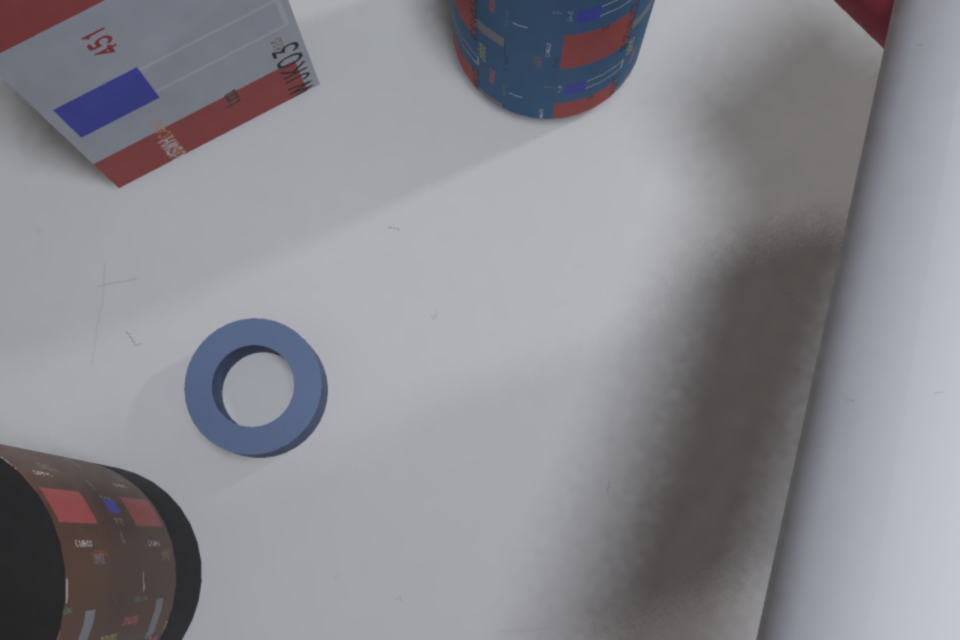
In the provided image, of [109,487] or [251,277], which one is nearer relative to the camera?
[109,487]

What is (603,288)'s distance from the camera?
496 mm

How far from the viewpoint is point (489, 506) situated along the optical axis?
481 millimetres

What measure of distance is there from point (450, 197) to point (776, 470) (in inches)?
6.77

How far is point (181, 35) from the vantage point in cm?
41.7

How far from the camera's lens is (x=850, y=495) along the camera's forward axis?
7.80 inches

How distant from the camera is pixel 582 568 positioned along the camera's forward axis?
47.6 centimetres

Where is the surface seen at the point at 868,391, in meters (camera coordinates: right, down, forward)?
(0.067, 0.012, 0.209)

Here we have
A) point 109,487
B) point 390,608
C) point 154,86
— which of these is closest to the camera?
point 109,487

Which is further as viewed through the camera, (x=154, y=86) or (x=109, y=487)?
(x=154, y=86)

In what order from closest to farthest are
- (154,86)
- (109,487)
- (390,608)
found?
(109,487), (154,86), (390,608)

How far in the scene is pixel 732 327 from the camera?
49.3 cm

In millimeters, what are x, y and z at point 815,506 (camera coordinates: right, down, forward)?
(56, 31, 203)

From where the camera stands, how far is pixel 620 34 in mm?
438

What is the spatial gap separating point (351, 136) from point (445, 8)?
0.227 feet

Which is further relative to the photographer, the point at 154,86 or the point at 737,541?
the point at 737,541

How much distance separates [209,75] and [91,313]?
11.4 cm

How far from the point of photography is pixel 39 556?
0.309 m

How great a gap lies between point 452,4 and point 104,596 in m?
0.249

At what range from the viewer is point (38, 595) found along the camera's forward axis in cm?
30.5

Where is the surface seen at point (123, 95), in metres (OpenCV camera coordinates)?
(-0.128, -0.080, 0.435)

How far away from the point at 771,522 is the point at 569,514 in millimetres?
80

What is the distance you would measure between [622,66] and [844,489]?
30.6 cm
